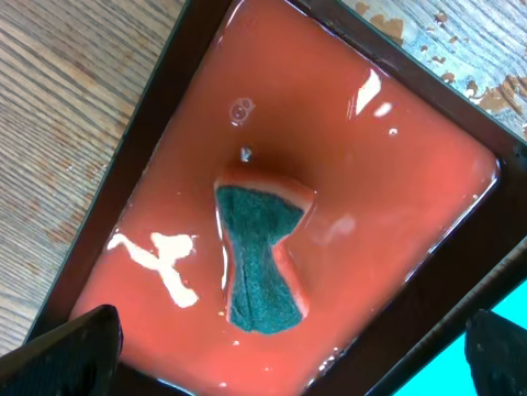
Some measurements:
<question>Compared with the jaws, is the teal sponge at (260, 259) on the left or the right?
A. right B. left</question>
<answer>B.</answer>
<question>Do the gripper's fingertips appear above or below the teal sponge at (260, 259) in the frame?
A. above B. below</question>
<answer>B.</answer>
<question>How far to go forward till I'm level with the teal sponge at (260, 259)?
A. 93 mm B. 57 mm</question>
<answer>A.</answer>
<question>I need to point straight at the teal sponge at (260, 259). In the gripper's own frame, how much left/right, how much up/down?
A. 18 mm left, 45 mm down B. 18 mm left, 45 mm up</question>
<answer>A.</answer>
